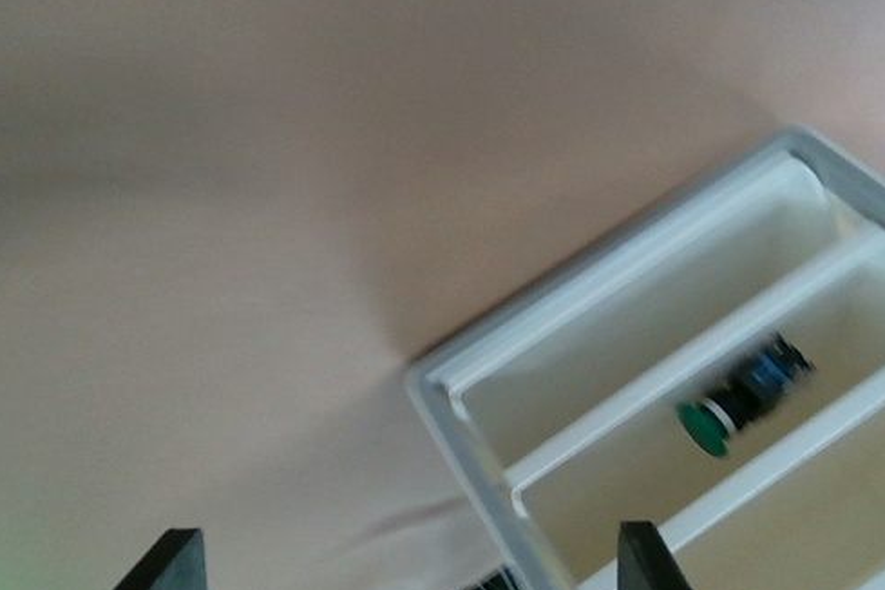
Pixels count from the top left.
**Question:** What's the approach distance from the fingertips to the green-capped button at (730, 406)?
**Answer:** 0.238 meters

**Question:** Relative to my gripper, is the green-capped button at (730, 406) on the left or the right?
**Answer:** right

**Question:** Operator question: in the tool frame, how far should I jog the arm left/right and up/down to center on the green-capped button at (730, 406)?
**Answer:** right: 0.166 meters; down: 0.034 meters

